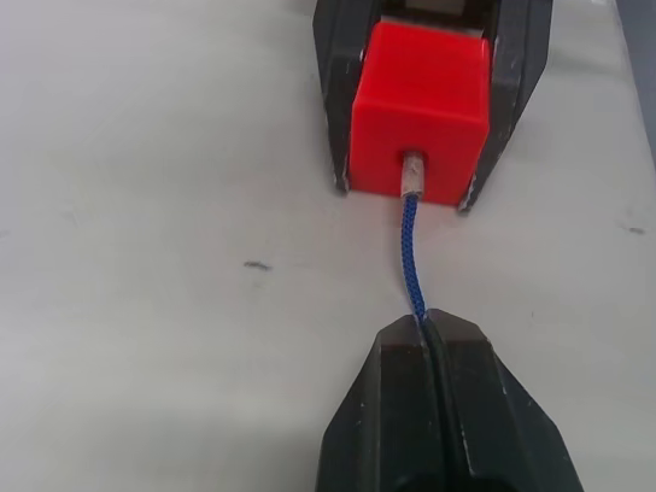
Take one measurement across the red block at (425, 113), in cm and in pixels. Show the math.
True size ≈ 2.9 cm
Edge pixels: (354, 102), (488, 124)
Size in the image = √((488 − 354)² + (124 − 102)²) = 136 px
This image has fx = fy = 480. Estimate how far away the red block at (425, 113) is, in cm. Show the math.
Depth = focal length × true size / size in the image = 480 × 2.9 / 136 = 10.2 cm
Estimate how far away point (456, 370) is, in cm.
6.9
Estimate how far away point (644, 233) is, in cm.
13.3
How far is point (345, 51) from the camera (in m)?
0.110
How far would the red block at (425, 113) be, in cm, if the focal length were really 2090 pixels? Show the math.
Depth = focal length × true size / size in the image = 2090 × 2.9 / 136 = 44.6 cm
